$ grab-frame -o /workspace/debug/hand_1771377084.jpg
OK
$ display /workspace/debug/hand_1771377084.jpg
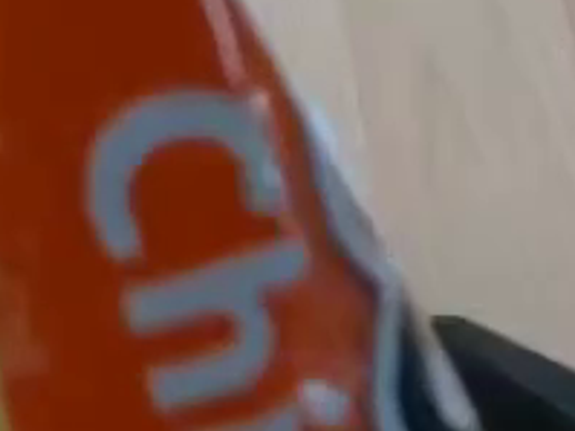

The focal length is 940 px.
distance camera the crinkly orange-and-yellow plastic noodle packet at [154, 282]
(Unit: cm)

5.7

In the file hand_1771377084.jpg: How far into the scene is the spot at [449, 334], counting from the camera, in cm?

10.8

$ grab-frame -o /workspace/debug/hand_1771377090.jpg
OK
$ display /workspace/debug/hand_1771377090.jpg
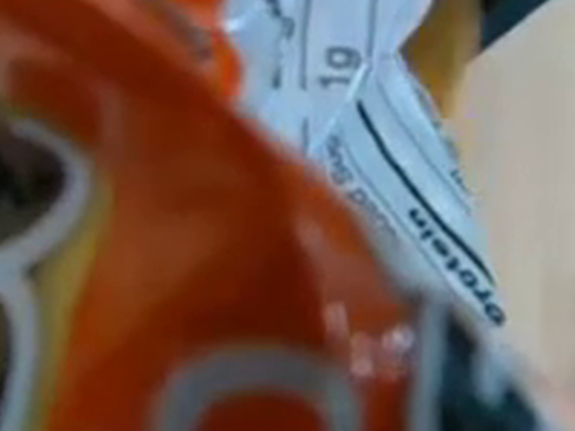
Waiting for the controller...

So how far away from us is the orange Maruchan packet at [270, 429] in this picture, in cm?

5.3

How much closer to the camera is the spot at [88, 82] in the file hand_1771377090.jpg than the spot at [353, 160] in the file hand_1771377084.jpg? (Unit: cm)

13.6

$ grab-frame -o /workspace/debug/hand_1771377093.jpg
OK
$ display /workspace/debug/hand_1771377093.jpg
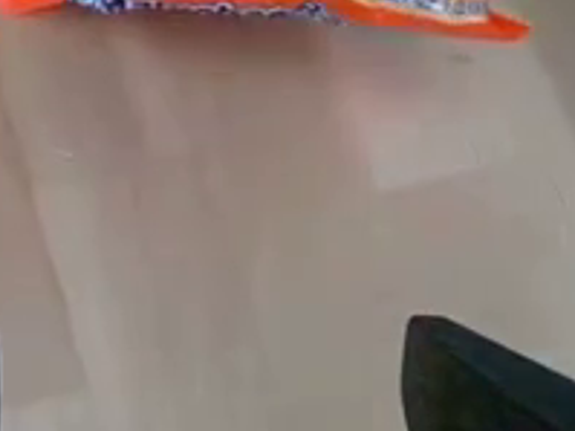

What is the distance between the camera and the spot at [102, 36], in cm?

25.4

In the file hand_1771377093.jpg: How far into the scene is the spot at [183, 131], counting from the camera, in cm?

25.2

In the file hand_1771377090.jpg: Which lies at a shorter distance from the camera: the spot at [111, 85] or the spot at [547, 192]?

spot at [111, 85]

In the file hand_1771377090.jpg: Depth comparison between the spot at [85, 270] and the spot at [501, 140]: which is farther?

spot at [501, 140]

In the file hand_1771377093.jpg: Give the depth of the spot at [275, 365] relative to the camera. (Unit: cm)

23.7

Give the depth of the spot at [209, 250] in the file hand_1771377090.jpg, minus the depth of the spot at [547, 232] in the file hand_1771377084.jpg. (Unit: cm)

-13.6

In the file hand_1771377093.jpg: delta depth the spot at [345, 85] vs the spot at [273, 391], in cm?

4.0

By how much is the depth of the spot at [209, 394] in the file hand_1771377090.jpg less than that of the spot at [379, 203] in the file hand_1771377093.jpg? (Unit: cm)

21.2

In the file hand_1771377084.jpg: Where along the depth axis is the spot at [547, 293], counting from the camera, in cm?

18.4

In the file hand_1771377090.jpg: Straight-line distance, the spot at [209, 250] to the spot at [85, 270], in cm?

0.7

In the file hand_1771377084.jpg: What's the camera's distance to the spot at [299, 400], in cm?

6.2

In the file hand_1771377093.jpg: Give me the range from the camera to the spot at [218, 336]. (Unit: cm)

23.4

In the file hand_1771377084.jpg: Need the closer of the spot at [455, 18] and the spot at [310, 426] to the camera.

spot at [310, 426]

